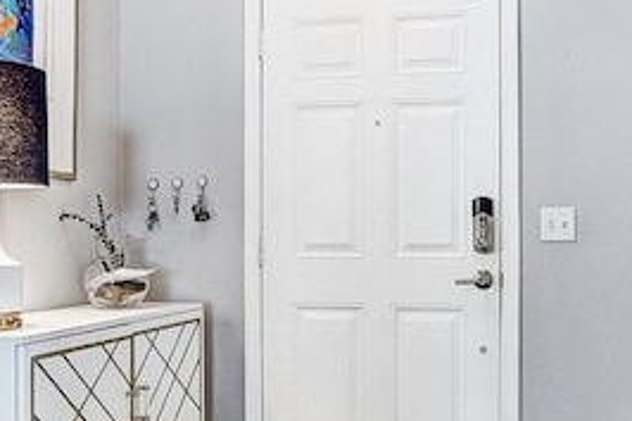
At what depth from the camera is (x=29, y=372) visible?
180 centimetres

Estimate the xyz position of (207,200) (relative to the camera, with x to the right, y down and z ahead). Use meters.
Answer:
(-0.37, -0.03, 2.83)

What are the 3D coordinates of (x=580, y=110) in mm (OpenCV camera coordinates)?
(894, -335, 2444)

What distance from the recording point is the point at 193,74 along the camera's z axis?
9.42 ft

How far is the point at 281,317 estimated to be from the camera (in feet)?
8.98

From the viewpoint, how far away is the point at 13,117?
1.90 m

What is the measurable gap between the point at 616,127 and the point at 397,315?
980 mm

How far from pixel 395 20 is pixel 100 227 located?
1242mm

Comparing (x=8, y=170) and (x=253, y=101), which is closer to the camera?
(x=8, y=170)

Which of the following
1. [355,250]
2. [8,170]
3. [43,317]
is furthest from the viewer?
[355,250]

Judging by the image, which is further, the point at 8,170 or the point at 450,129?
the point at 450,129

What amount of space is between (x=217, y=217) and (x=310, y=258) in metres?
0.38

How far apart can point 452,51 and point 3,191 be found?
1.46 meters

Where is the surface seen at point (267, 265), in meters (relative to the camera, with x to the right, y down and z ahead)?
(-0.16, 0.20, 2.76)

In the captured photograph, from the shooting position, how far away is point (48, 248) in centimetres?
251

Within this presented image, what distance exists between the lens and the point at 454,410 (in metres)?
2.54

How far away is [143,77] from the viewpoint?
292 cm

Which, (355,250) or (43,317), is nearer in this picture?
(43,317)

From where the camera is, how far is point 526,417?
8.07 feet

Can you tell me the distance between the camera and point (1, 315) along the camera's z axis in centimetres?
193

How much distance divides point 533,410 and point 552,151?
2.88ft

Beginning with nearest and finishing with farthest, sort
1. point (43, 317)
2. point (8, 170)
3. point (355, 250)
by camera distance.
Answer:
1. point (8, 170)
2. point (43, 317)
3. point (355, 250)

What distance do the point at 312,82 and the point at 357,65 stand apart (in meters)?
0.17
